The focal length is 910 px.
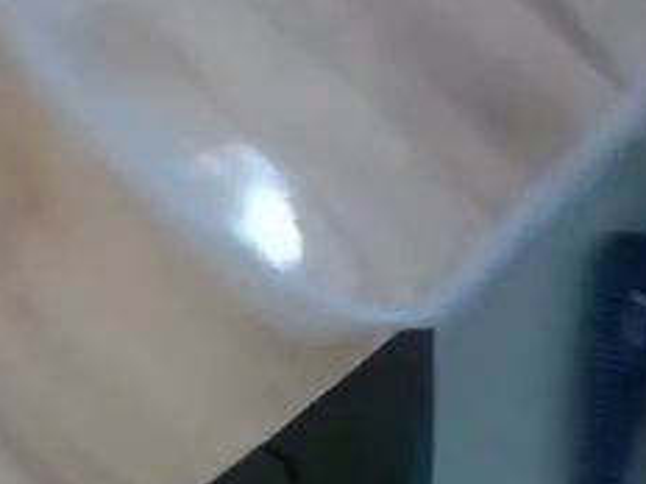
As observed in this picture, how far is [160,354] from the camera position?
0.239 meters

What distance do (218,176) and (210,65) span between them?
1.33 inches

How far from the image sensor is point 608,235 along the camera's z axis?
26.2 cm

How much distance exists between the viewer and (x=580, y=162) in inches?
10.54

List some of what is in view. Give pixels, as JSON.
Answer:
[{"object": "dark blue cable", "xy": [622, 376]}]

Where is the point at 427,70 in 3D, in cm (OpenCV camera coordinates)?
(3.2, -5.2, 27.1)

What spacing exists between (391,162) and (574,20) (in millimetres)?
81

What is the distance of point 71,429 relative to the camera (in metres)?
0.232

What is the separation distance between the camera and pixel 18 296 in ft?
0.783

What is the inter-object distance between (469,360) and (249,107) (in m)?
0.094

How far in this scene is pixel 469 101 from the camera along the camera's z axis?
27.0cm

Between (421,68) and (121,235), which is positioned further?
(421,68)

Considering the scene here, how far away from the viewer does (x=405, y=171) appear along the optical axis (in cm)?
26.1

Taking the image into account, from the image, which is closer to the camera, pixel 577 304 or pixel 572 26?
pixel 577 304

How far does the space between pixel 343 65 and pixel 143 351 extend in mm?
99

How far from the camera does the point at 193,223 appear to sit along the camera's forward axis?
24.9 centimetres

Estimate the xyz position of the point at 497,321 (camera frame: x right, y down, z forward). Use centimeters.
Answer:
(5.0, 2.2, 25.1)
